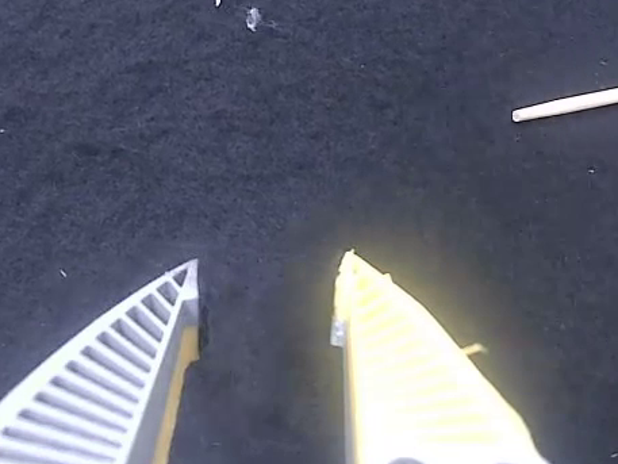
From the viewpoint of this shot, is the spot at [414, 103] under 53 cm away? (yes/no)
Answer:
Yes
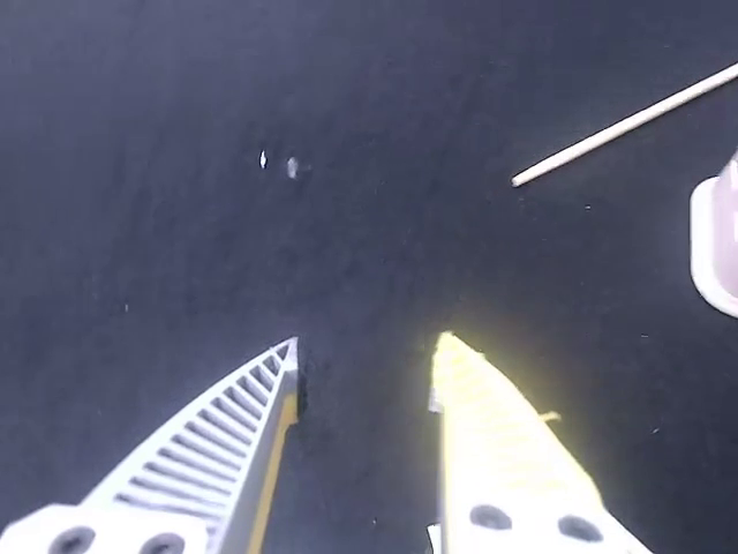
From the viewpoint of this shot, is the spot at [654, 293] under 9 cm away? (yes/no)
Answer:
No
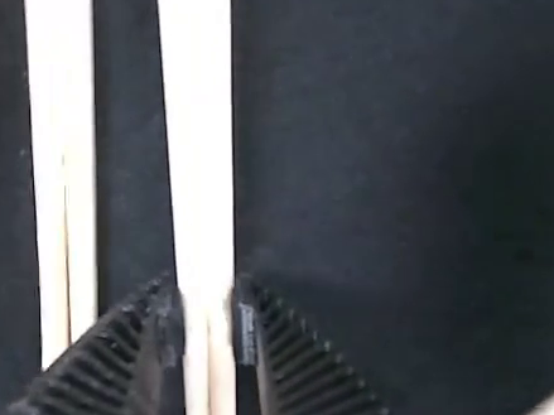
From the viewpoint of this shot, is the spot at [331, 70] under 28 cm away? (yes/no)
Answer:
Yes
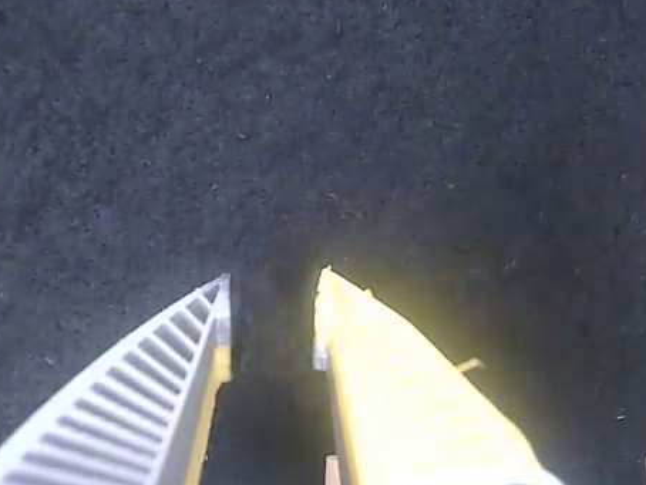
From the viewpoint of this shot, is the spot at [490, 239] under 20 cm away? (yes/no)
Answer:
Yes
